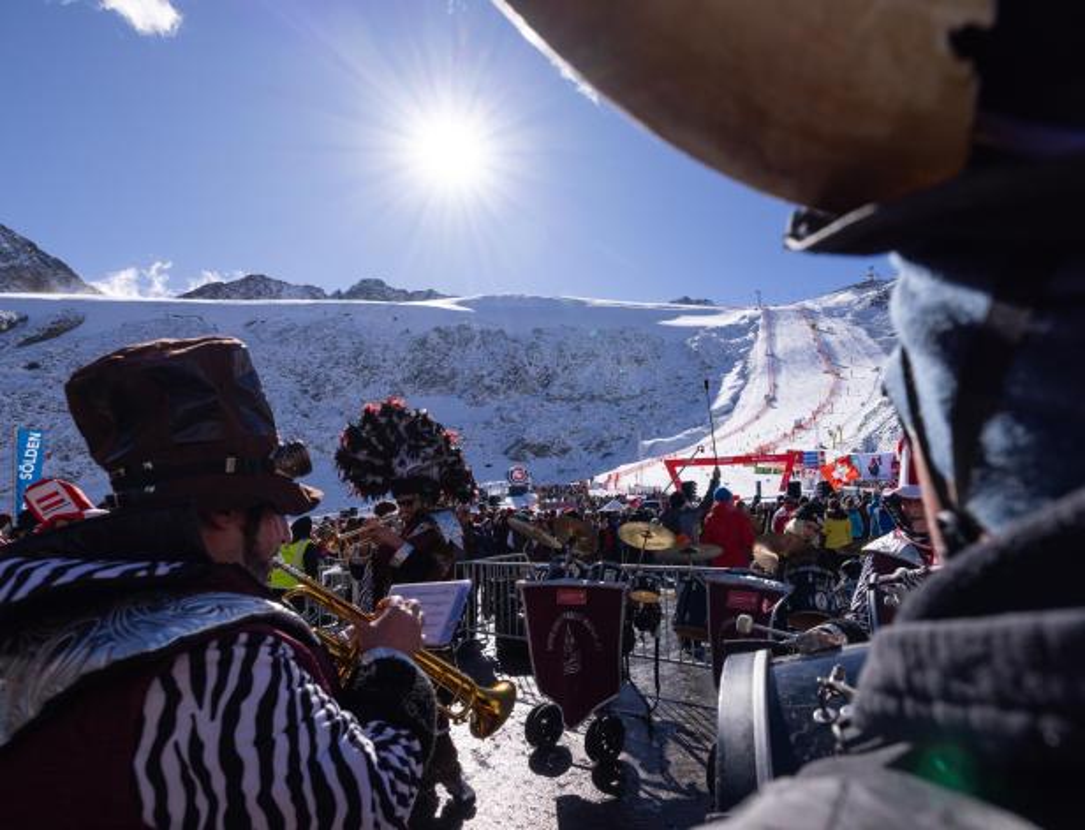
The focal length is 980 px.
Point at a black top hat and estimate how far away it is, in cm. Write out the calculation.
Position in the image: (187, 427)
Edges: (73, 376), (323, 494)
Apparent size = sqrt((323 - 73)**2 + (494 - 376)**2) = 276 px
True size ~ 30.5 cm
Depth = focal length * true size / apparent size = 980 * 30.5 / 276 = 108.3 cm
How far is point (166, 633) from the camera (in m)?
0.930
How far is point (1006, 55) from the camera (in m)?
0.569
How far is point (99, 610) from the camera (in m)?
0.974
